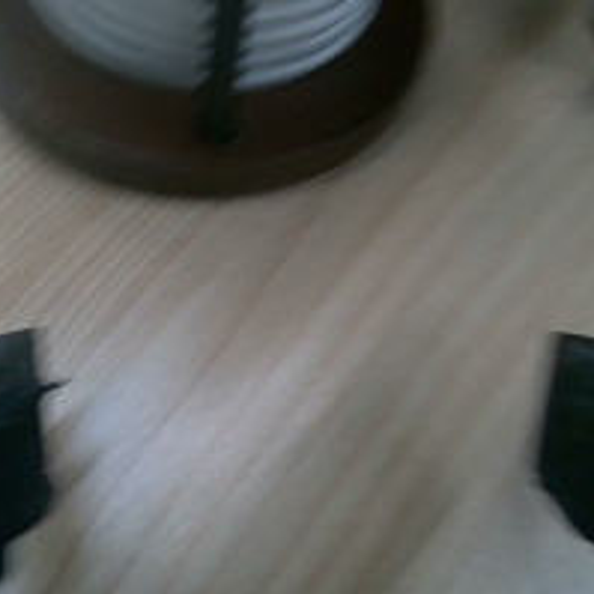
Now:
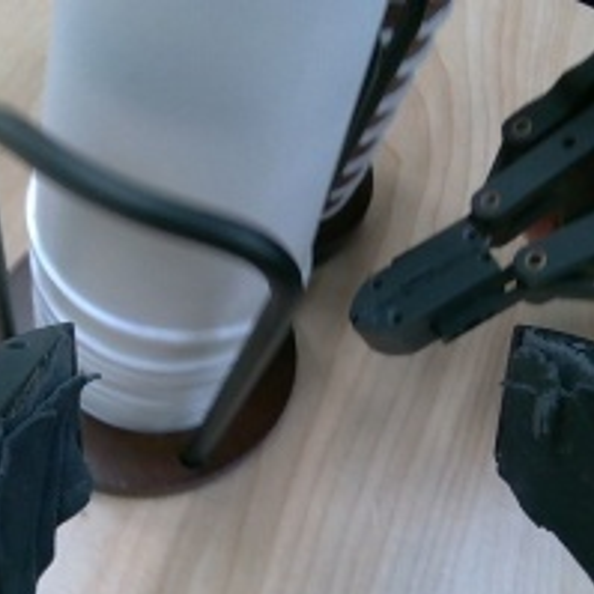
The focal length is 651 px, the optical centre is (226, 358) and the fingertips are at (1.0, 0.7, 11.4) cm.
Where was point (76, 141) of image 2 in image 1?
out of view
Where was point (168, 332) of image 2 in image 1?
out of view
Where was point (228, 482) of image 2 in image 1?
[272, 203]
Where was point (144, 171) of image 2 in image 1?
out of view
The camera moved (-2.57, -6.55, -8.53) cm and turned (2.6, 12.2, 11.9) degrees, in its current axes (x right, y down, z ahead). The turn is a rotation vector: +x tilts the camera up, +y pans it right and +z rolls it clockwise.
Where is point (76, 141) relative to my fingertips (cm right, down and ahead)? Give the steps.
In image 1: out of view, so can't triangulate
Depth by eye: about 12.5 cm
Right of the camera = (x - centre x) * depth / focal length = (76 - 226) * 12.5 / 651 = -2.9 cm
Down from the camera = (y - centre y) * depth / focal length = (141 - 358) * 12.5 / 651 = -4.2 cm
Offset = (right, down, depth) - fingertips = (-2.9, -4.2, 12.5) - (1.0, 0.7, 11.4) = (-3.9, -4.9, 1.1) cm
Would the fingertips close on that exact spot? no
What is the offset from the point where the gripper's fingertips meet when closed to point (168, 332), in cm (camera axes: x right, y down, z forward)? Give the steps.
In image 1: out of view, so can't triangulate
Depth by eye: about 16.0 cm
Right of the camera = (x - centre x) * depth / focal length = (168 - 226) * 16.0 / 651 = -1.4 cm
Down from the camera = (y - centre y) * depth / focal length = (332 - 358) * 16.0 / 651 = -0.6 cm
Offset = (right, down, depth) - fingertips = (-1.4, -0.6, 16.0) - (1.0, 0.7, 11.4) = (-2.4, -1.3, 4.6) cm
Would the fingertips close on that exact spot? no
